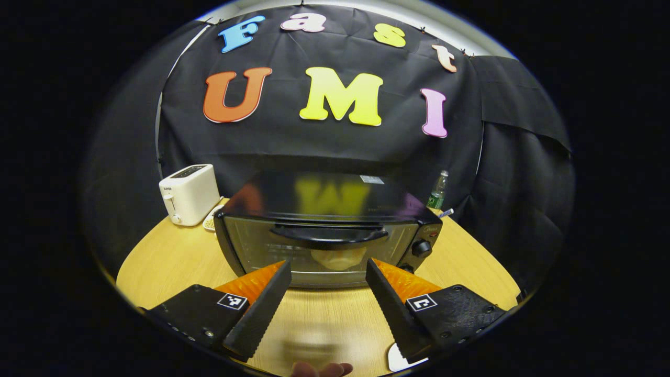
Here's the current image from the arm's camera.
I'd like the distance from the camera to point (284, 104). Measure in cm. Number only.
54.2
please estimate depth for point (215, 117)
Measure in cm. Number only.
49.1
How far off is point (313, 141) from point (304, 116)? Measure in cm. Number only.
12.0
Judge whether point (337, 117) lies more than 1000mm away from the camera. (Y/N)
N
